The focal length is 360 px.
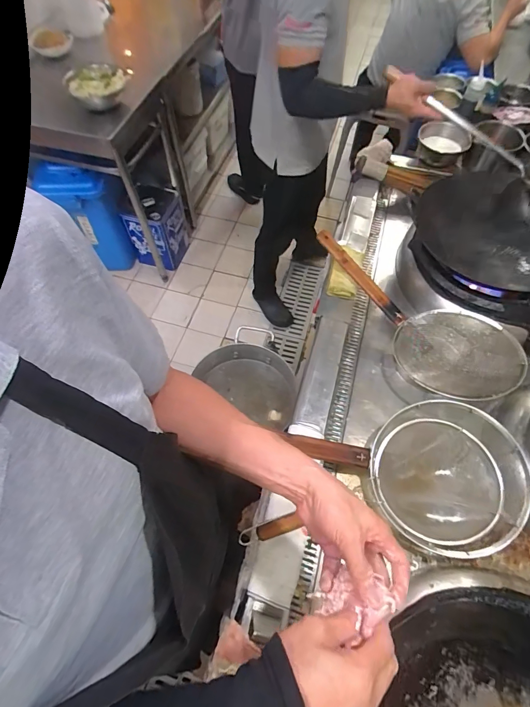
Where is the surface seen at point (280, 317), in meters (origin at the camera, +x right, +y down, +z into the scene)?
(0.079, -0.187, 1.876)

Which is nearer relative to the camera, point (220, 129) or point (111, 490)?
point (111, 490)

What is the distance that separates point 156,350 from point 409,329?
0.710m

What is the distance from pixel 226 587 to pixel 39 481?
1.195 meters

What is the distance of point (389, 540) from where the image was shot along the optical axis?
0.419 meters

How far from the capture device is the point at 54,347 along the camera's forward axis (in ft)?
0.805

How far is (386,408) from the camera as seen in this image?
89.1 cm

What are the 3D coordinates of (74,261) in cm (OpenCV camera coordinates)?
(-13.7, -6.6, 26.0)

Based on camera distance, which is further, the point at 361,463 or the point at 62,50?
the point at 62,50

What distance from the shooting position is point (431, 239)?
1084mm

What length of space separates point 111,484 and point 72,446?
4.6 centimetres

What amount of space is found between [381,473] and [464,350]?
1.285 feet

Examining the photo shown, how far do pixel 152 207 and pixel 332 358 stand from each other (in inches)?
53.57

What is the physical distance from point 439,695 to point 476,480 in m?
0.369

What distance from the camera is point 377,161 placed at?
3.860ft

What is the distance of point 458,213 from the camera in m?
1.040

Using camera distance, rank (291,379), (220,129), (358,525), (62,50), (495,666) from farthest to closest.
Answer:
(220,129), (62,50), (291,379), (495,666), (358,525)

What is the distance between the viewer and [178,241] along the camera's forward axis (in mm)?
1914

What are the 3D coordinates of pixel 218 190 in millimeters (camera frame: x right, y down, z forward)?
(-303, -1056, 2334)

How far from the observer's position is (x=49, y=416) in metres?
0.237

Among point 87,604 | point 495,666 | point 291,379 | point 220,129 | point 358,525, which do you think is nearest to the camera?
point 87,604

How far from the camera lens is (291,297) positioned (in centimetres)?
190.1
